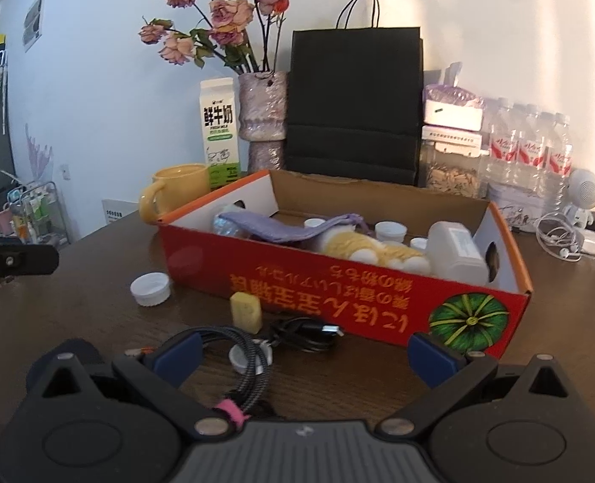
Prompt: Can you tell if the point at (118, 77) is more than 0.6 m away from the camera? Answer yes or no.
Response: Yes.

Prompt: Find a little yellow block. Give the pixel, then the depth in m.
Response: (246, 312), 0.24 m

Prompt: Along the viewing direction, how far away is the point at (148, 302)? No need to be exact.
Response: 0.28 m.

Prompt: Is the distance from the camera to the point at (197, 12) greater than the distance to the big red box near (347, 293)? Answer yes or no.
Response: Yes.

